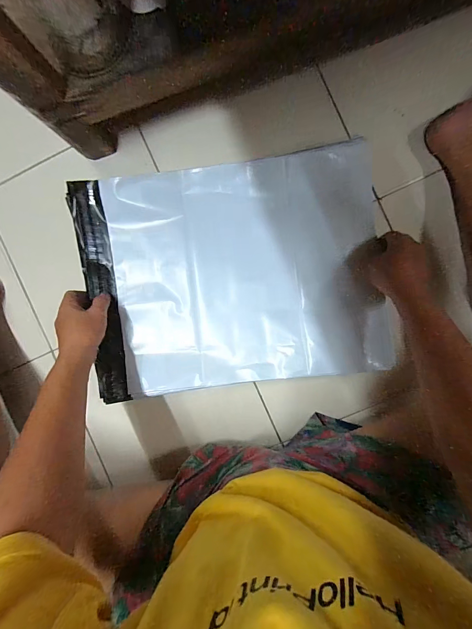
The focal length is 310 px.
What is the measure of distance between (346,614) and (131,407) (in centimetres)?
42.4

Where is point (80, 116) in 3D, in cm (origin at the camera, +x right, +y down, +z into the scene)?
(-21.8, -27.6, 43.8)

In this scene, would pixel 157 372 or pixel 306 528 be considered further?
pixel 157 372

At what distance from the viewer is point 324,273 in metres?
0.49

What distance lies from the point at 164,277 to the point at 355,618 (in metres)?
0.45

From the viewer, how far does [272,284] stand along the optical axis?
0.50 meters

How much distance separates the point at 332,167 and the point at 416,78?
18.9 centimetres

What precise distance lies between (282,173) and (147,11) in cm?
26.0

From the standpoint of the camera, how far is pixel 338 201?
18.87 inches

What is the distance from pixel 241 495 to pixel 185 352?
8.93 inches

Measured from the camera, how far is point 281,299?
50.3 centimetres

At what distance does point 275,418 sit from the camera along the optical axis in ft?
1.71

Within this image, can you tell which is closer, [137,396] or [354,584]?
[354,584]

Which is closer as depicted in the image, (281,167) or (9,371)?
(281,167)

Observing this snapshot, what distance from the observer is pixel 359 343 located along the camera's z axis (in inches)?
18.81

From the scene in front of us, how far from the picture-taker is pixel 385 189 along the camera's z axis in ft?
1.66

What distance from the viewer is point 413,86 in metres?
0.48

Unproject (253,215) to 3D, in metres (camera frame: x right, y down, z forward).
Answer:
(0.027, -0.156, 0.492)

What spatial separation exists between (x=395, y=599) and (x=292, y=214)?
44.7 cm

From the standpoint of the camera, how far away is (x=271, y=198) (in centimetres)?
48.7

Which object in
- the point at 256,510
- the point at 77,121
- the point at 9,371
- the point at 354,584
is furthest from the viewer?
the point at 9,371

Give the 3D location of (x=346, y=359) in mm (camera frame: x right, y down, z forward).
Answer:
(171, 70, 483)

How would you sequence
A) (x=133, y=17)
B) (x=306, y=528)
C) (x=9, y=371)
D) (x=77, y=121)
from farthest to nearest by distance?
1. (x=9, y=371)
2. (x=77, y=121)
3. (x=133, y=17)
4. (x=306, y=528)
